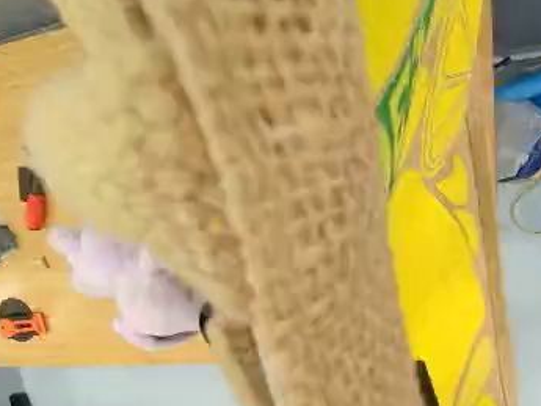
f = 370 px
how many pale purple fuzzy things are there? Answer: just one
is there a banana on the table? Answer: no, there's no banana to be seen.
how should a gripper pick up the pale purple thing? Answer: squeeze it gently, it looks soft
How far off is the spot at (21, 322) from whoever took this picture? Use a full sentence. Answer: The picture puts the spot at (21, 322) at a depth of 86.9 centimeters.
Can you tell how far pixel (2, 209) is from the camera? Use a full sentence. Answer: The camera is separated from pixel (2, 209) by 88.6 centimeters.
